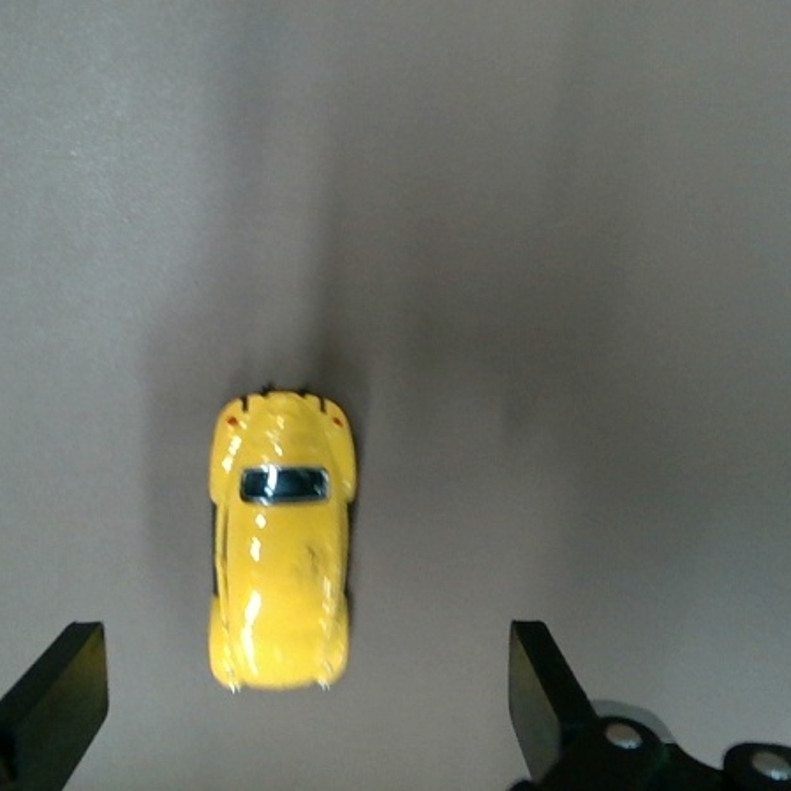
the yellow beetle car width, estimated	41 mm
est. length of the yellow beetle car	92 mm
